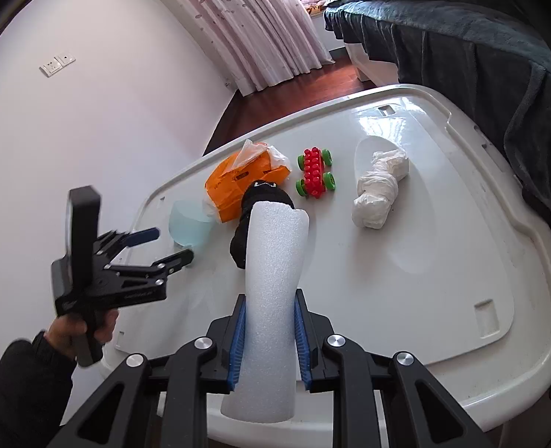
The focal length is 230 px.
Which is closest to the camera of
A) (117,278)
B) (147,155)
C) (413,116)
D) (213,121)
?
(117,278)

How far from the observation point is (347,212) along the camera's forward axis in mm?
214

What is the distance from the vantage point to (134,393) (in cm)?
4.2

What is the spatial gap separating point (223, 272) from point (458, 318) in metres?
0.230

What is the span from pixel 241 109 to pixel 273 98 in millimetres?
297

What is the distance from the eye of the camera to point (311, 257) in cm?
20.4

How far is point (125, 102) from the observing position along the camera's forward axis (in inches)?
29.03

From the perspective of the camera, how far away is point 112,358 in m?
0.252

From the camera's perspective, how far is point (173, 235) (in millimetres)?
282

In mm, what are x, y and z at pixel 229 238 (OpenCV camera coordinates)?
(-56, 18, 273)

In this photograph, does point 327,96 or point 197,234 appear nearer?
point 197,234

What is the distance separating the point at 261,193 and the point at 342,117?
0.645ft

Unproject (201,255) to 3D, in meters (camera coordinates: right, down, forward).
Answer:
(-0.095, 0.039, 0.281)

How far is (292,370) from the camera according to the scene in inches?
3.91

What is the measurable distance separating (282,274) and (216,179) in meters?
0.188

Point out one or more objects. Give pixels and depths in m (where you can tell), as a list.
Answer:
- white foam tube [269,306]: 0.110 m
- lid [490,269]

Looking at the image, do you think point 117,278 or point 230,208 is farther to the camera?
point 230,208

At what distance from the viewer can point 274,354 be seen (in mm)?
98
